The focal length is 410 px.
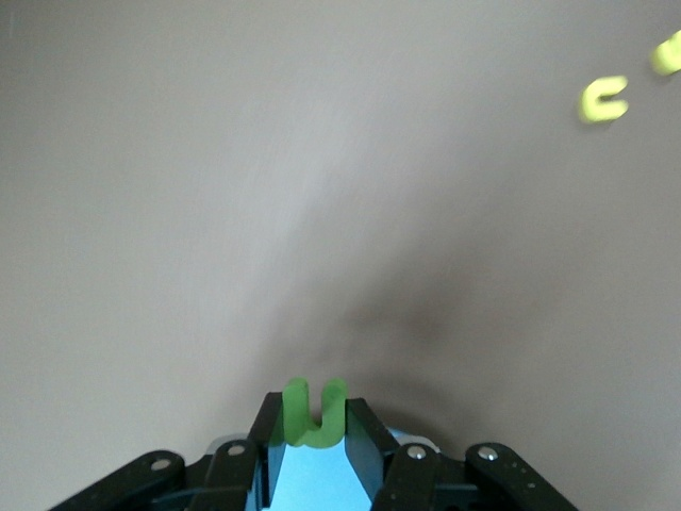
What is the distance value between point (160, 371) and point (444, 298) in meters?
0.189

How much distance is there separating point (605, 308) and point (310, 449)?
211 mm

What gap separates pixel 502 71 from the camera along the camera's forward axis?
25.3 cm

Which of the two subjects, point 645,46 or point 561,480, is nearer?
point 645,46

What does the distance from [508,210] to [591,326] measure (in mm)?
94

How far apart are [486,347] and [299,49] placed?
0.726 feet

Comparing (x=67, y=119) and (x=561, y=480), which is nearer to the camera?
(x=67, y=119)

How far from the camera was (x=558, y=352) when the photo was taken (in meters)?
0.267

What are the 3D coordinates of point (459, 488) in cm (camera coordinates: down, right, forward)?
(5.5, 2.8, 9.9)

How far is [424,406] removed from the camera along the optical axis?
0.270 meters

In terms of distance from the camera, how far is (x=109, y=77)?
0.251 metres

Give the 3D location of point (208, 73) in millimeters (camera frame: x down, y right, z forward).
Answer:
(-114, -83, 251)

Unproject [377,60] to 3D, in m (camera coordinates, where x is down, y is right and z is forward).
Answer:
(-0.123, 0.020, 0.252)

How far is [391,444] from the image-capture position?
0.119m

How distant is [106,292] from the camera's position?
0.261 meters

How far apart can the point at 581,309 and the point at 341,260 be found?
15.9cm

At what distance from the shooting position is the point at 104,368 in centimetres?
26.5

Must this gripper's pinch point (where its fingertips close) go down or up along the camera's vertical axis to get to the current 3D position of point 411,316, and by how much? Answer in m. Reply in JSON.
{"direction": "up", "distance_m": 0.026}

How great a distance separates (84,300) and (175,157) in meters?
0.109

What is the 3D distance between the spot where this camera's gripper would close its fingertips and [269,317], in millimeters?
109

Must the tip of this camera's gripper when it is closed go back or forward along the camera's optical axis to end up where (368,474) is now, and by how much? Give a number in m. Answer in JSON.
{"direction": "back", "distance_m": 0.059}

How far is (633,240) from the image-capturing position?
0.859ft

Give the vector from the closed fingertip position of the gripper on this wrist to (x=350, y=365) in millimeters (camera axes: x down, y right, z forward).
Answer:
(6, 15, 103)

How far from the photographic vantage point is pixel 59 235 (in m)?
0.258
